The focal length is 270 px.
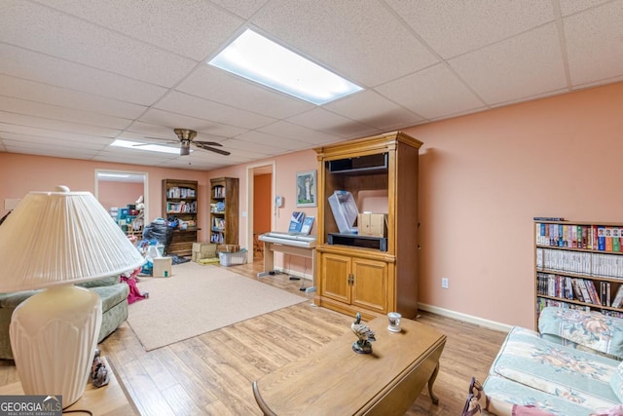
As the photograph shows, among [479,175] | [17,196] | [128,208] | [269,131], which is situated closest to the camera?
[479,175]

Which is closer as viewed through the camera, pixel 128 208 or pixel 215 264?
pixel 215 264

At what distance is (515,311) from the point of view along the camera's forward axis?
2.81 meters

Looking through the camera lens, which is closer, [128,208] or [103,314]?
[103,314]

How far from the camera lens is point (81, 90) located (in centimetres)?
241

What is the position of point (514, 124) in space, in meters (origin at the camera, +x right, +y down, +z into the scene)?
(2.09, -0.86, 2.80)

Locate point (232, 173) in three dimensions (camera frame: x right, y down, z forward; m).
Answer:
(-1.99, -0.86, 6.84)

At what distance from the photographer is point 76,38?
168 centimetres

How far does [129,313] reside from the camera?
333 cm

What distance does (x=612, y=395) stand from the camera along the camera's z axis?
1372 mm

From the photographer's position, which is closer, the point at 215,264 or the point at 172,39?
the point at 172,39

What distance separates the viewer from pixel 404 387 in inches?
57.7

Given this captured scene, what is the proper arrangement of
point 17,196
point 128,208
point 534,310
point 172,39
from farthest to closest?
1. point 128,208
2. point 17,196
3. point 534,310
4. point 172,39

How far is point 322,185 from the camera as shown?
369cm

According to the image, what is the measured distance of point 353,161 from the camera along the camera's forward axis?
372 centimetres

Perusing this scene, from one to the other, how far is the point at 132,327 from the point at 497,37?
4.10 m

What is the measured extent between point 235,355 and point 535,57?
3.34 metres

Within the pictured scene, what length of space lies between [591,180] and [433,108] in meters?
1.52

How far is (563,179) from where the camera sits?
8.36 feet

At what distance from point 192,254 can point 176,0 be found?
6.35 m

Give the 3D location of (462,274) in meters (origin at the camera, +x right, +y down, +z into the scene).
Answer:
(1.76, 0.77, 3.16)

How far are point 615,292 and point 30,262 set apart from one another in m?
3.64

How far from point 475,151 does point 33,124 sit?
530 centimetres
